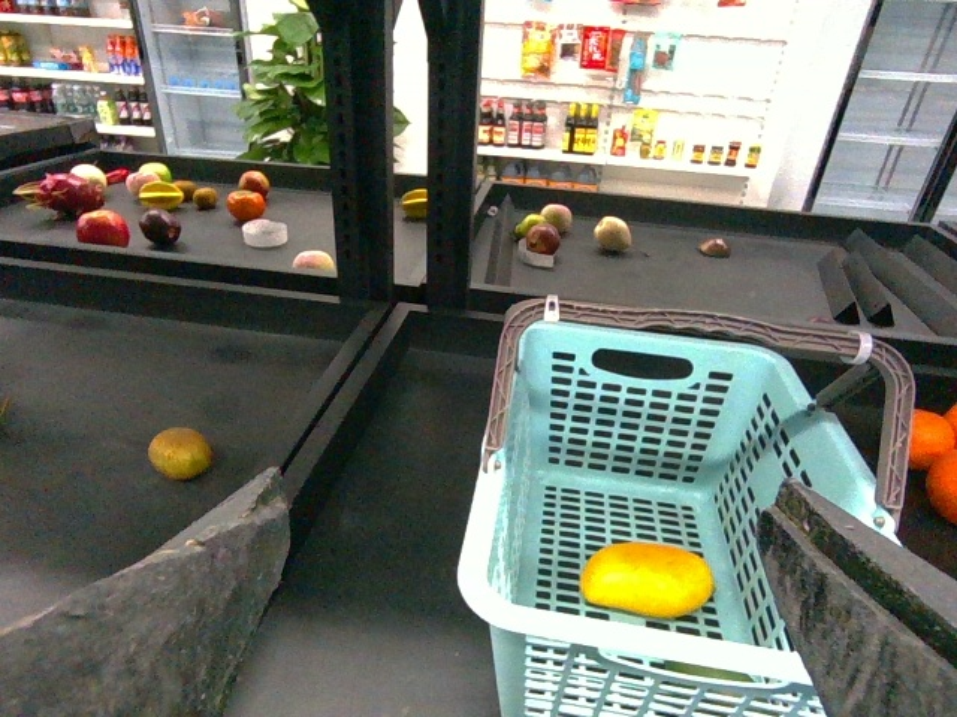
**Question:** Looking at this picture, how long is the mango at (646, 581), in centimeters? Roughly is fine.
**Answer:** 12 cm end to end.

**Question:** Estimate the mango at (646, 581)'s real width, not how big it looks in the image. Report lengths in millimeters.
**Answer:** roughly 63 mm

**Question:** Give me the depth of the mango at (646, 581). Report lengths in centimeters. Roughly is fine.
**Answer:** Somewhere near 52 cm.

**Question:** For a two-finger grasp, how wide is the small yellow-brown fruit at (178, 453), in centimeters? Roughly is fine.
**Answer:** Roughly 7 cm.

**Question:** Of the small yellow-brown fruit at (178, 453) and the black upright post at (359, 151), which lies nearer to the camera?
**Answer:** The small yellow-brown fruit, it seems.

